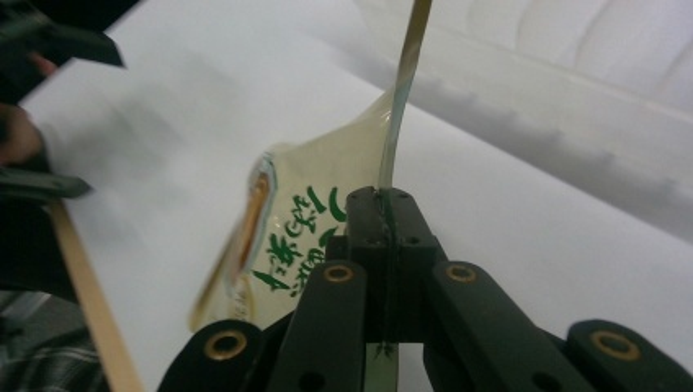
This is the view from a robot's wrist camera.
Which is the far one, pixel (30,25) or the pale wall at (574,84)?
Pixel (30,25), by depth.
